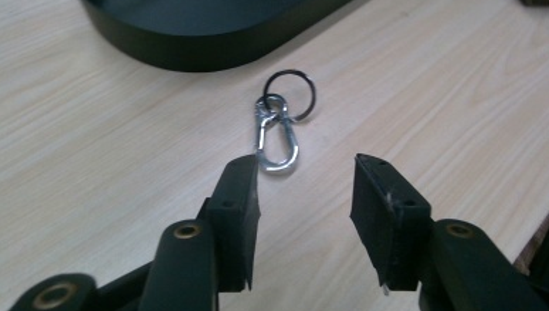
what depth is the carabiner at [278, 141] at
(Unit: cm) Around 17 cm.
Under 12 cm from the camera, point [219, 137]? no
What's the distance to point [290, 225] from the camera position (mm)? I'd estimate 156 mm.
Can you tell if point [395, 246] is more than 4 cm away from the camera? yes
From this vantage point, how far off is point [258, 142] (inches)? 7 in.
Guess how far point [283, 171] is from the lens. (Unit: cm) Its depth is about 17 cm.
